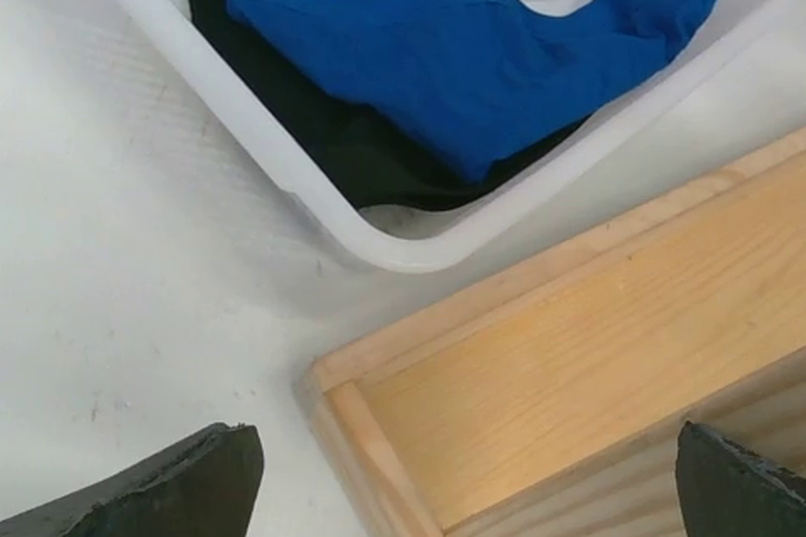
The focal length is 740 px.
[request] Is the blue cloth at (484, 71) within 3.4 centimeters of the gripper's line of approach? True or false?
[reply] False
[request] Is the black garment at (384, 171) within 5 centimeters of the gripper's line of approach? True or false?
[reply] False
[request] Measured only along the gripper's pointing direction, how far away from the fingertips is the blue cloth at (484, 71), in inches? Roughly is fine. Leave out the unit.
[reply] 12
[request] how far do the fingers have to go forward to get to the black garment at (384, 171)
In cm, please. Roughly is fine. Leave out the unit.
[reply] 24
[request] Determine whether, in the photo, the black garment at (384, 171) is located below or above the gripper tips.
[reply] Above
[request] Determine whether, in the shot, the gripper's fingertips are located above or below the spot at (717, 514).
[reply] Above
